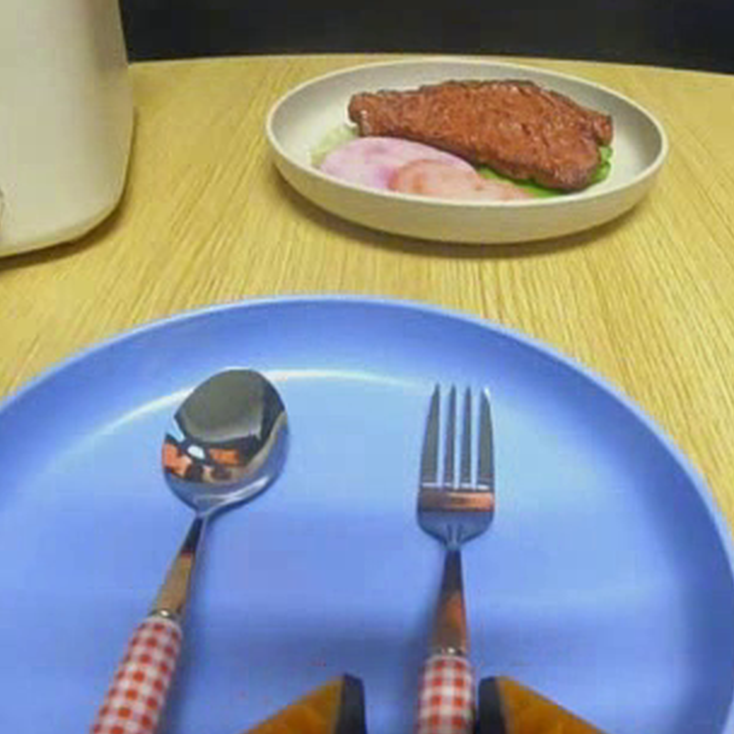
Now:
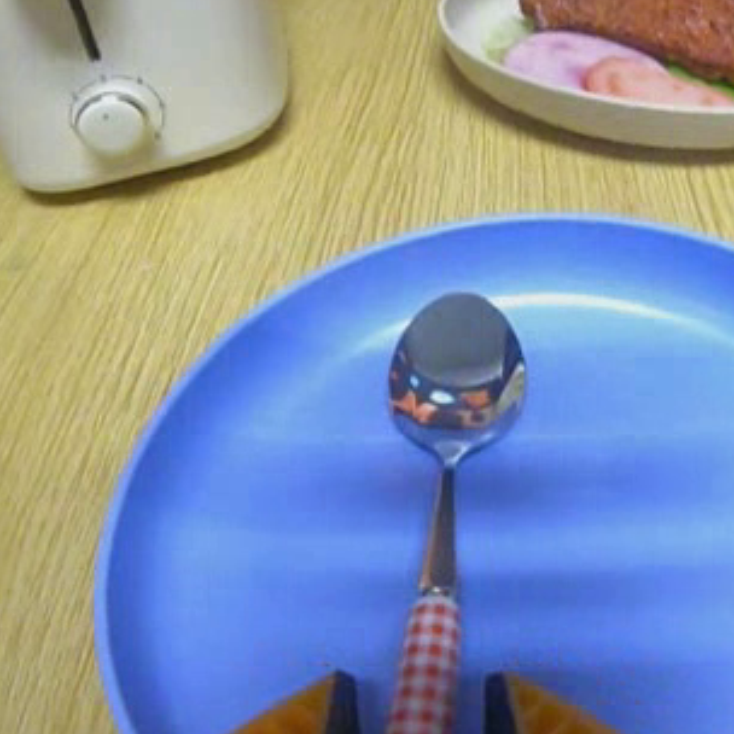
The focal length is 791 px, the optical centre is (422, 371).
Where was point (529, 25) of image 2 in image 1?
[354, 130]
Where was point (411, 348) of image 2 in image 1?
[186, 415]
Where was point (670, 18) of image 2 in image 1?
[484, 121]
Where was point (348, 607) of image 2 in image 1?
[100, 639]
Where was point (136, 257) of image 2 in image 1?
out of view
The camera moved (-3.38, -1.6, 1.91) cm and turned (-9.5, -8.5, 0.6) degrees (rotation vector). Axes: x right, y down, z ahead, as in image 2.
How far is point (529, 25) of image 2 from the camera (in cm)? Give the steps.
In image 1: (354, 130)
Lens distortion: too large to triangulate
Estimated depth ≈ 35.6 cm
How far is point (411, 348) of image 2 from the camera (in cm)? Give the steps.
In image 1: (186, 415)
Lens distortion: too large to triangulate
Estimated depth ≈ 21.2 cm
